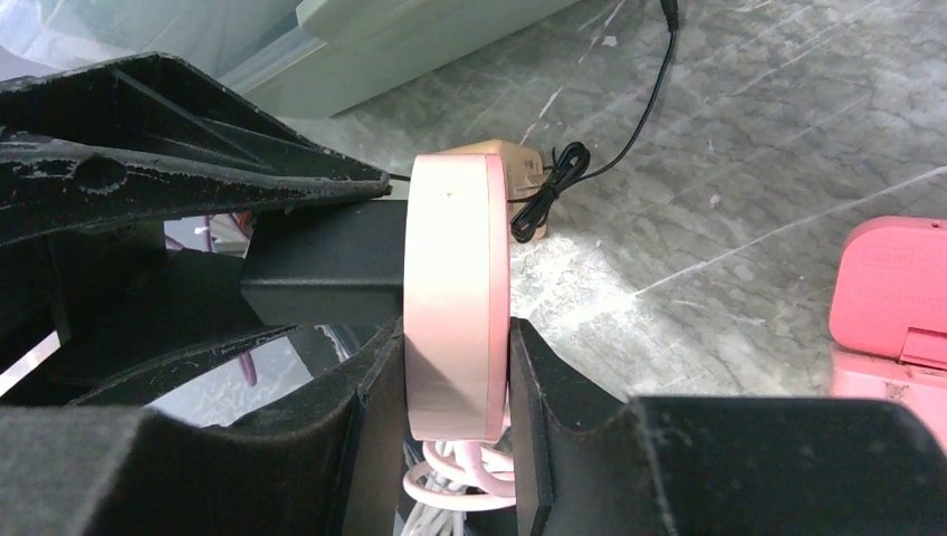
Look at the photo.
Q1. Which way should the pink adapter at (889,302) slide to get farther from the centre of the photo, left or right?
A1. right

Q2. Tallying items from right to left across the image, does the pink socket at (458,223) get tallied before the pink adapter?
A2. no

